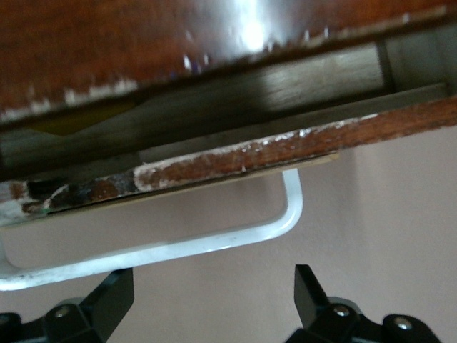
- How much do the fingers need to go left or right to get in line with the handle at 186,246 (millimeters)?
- Left 12 mm.
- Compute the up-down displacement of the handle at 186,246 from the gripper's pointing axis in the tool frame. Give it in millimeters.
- Up 29 mm.
